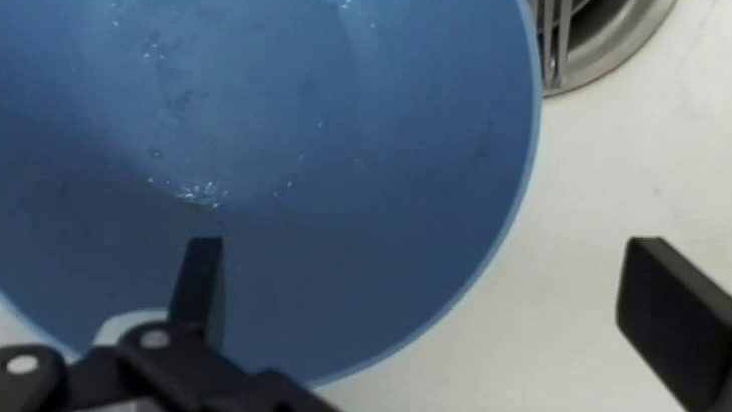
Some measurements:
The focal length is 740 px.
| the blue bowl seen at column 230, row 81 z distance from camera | 258 millimeters |
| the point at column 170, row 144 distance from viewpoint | 262 millimeters |
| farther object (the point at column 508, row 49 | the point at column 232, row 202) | the point at column 232, row 202 |
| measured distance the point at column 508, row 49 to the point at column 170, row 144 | 123 millimeters |
